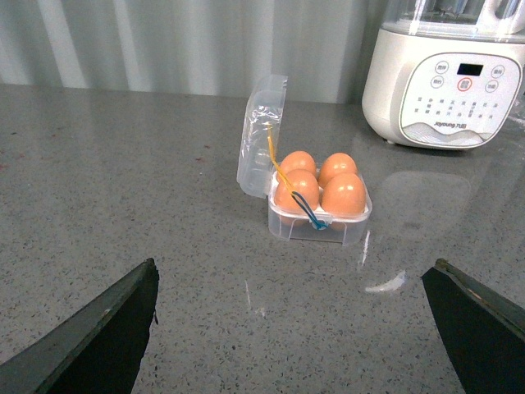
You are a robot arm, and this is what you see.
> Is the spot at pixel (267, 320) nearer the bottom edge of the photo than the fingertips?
Yes.
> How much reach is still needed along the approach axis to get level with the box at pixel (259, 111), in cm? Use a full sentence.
Along the gripper's pointing direction, the box at pixel (259, 111) lies ahead of the fingertips by 19.9 centimeters.
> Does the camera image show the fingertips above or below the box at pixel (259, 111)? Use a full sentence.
In the camera image, the fingertips are below the box at pixel (259, 111).
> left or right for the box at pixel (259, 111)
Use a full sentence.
Relative to my fingers, the box at pixel (259, 111) is on my left.
